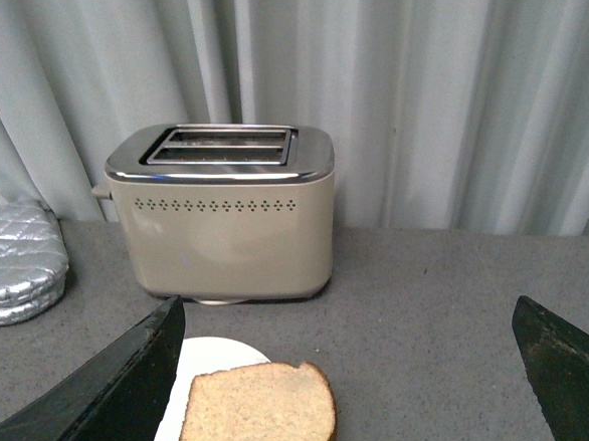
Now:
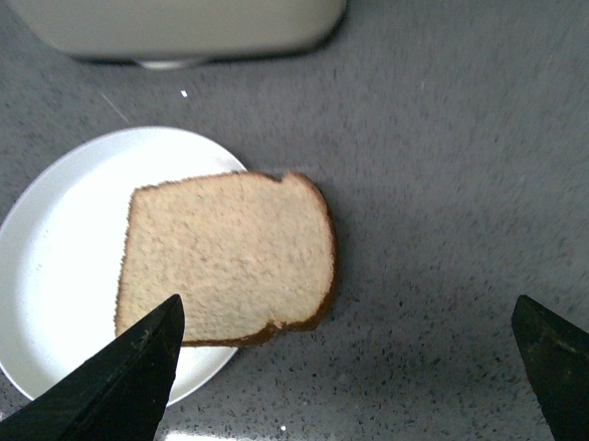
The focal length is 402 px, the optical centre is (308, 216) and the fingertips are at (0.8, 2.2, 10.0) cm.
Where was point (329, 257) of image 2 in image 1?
[331, 411]
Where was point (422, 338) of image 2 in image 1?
out of view
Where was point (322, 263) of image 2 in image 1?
[327, 416]
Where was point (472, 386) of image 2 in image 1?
out of view
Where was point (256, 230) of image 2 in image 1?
[282, 398]
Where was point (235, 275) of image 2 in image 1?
[268, 427]
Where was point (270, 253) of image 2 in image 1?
[292, 411]
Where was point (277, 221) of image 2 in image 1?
[296, 392]
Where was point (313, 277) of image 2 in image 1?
[321, 425]
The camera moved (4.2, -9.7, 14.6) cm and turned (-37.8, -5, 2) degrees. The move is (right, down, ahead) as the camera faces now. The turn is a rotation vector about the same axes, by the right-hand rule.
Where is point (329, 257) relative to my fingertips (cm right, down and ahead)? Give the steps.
Match in image 1: (331, 411)
Lens distortion: small
Corrected for the turn = (331, 411) rotated by (37.8, 5, -2) degrees = (366, 130)
Shift in y = 130 - 257 = -127 px
Pixels from centre = 130 - 216 = -86 px
Depth = (focal length * move down - pixels from centre * move ahead) / shift = (402 * (-9.7) - (-86) * 14.6) / (-127) = (-3899.4 - (-1255.6)) / (-127) = -2643.8 / (-127) = 20.8 cm
Right of the camera = (x - centre x) * depth / focal length = (329 - 308) * 20.8 / 402 = 1.1 cm
Down from the camera = (y - centre y) * depth / focal length = (257 - 216) * 20.8 / 402 = 2.1 cm
From the fingertips = (right, down, depth) - fingertips = (1.1, 2.1, 20.8) - (0.8, 2.2, 10.0) = (0.3, -0.1, 10.8) cm
Between the fingers? no
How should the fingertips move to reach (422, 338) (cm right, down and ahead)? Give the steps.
Match in image 1: out of view, so can't triangulate
Depth ≈ 23.2 cm
Right of the camera = (x - centre x) * depth / focal length = (422 - 308) * 23.2 / 402 = 6.6 cm
Down from the camera = (y - centre y) * depth / focal length = (338 - 216) * 23.2 / 402 = 7.0 cm
From the fingertips = (right, down, depth) - fingertips = (6.6, 7.0, 23.2) - (0.8, 2.2, 10.0) = (5.8, 4.8, 13.2) cm
Between the fingers? no
